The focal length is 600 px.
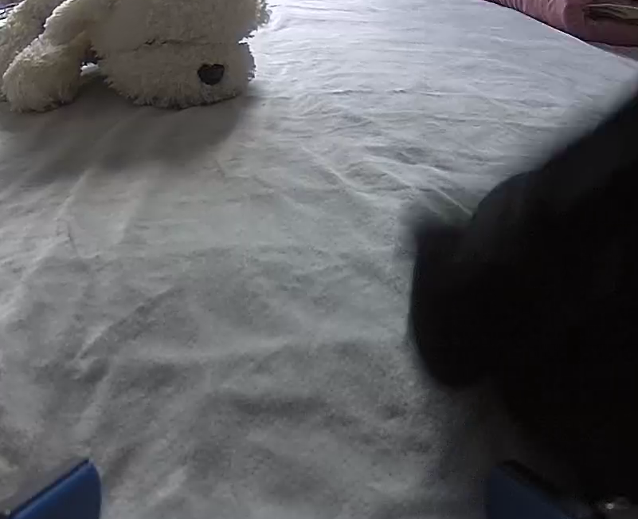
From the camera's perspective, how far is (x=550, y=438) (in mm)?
146

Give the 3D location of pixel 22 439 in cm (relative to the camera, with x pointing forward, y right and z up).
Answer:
(14.3, -8.1, -4.7)

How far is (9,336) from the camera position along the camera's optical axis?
0.18m

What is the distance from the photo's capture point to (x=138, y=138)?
13.67 inches

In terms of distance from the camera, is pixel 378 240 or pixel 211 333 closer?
pixel 211 333

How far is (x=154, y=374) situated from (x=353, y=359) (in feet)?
0.20

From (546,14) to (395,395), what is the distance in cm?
92.3

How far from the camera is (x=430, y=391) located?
0.17 m

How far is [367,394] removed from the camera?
0.17 m

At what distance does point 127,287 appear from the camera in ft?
0.68

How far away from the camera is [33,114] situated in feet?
1.32

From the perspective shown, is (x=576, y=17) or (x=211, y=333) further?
(x=576, y=17)

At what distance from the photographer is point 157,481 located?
136mm

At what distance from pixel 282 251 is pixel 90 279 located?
0.07 meters

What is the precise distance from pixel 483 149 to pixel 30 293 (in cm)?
26.4

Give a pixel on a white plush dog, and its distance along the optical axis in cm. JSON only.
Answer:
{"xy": [133, 33], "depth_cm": 38.9}

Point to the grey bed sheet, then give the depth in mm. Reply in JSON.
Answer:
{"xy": [140, 284], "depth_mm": 210}

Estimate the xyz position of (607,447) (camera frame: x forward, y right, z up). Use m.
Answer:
(0.136, 0.075, -0.046)

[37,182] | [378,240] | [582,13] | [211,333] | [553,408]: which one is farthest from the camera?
[582,13]

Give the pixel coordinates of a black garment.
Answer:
(620, 306)
